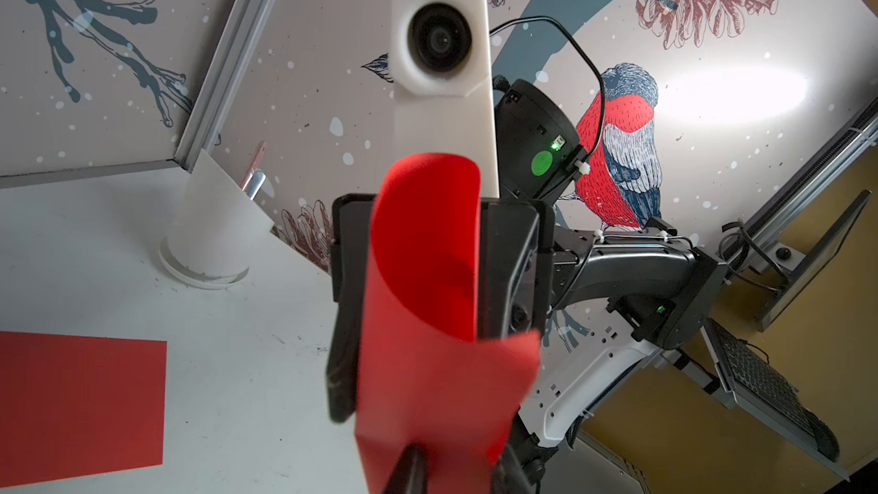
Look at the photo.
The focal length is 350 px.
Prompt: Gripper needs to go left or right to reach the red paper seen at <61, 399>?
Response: left

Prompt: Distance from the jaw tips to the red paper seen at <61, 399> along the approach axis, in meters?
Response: 0.175

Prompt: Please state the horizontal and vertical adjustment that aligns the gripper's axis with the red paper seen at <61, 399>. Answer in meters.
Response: 0.370 left / 0.170 down

